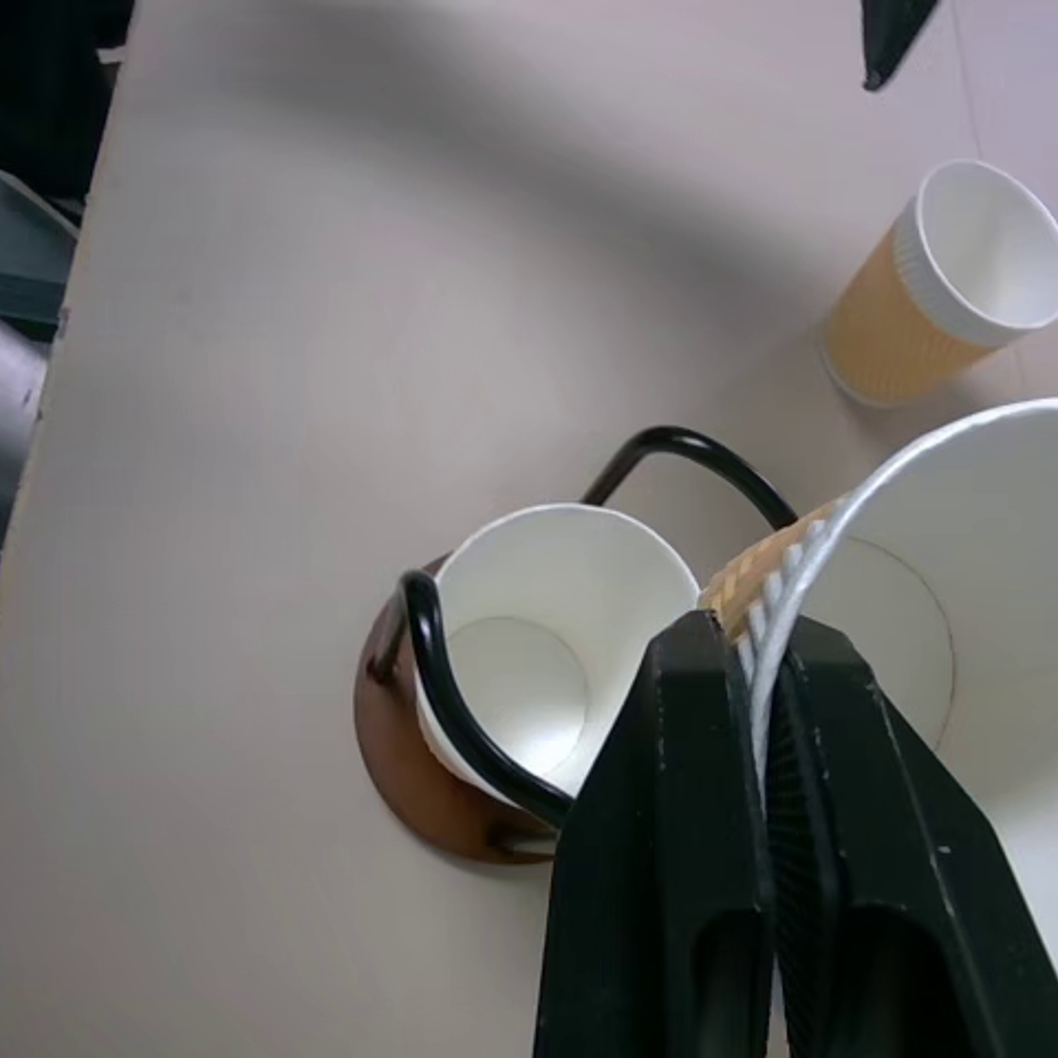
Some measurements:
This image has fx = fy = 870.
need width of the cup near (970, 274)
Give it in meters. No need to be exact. 0.06 m
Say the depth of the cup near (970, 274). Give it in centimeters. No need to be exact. 35 cm
